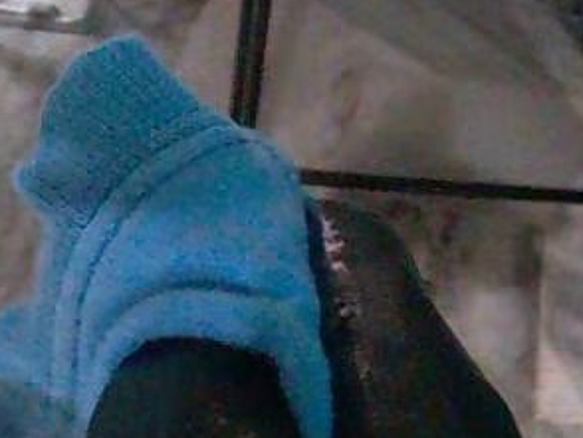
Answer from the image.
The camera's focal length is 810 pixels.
> Tell me the distance from the viewpoint to the blue cloth at pixel (157, 254). Report lengths in centimetres.
7.4 centimeters
> Depth to the spot at pixel (123, 173), please. Report lengths in centimetres.
8.3 centimeters
> How far is the blue cloth at pixel (157, 254) from the spot at pixel (187, 191)? Report lengths in centimetres.
0.8 centimeters
> Distance from camera: which is greater, the spot at pixel (556, 60) or the spot at pixel (578, 435)?
The spot at pixel (556, 60)
> If you stretched a string from the spot at pixel (556, 60) straight to the spot at pixel (496, 234), how long would it be? Report lengths in centimetres.
45.4 centimeters
